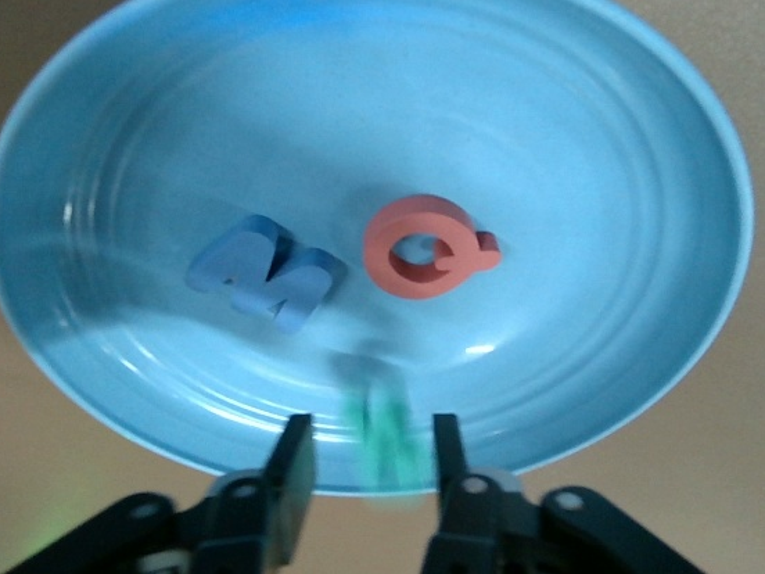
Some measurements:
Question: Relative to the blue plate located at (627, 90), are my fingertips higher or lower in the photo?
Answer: Lower.

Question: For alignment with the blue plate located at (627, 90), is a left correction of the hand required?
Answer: No.

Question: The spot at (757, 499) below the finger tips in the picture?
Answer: Yes.

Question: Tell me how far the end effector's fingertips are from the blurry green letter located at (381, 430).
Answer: Approx. 30mm.

